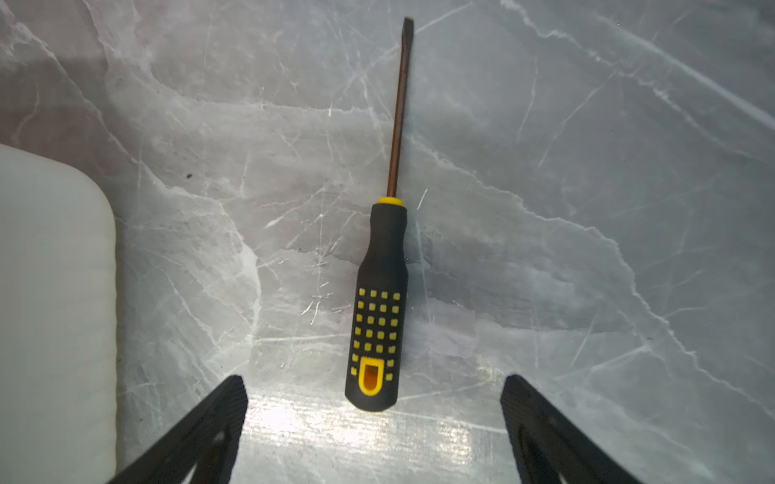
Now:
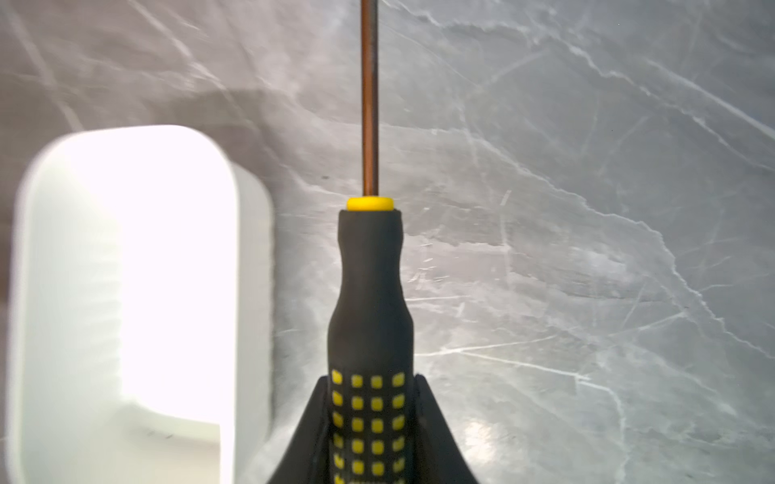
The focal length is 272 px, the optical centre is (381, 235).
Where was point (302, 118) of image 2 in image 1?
[159, 96]
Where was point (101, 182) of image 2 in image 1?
out of view
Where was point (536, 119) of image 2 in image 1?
[459, 94]
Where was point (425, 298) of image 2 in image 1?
[321, 336]
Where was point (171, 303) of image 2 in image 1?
out of view
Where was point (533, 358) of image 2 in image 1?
[459, 412]
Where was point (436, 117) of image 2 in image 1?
[331, 92]
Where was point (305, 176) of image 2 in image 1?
[163, 175]
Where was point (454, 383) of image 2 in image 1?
[359, 449]
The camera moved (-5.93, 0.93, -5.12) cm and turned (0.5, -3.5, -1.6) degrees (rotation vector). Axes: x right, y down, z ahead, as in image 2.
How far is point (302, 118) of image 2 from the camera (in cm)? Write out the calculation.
In image 1: (159, 96)
Lens distortion: small, but non-square pixels can throw off triangulation
Depth ≈ 23.0 cm
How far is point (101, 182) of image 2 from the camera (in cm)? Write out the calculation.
In image 1: out of view, so can't triangulate
Depth ≈ 21.5 cm
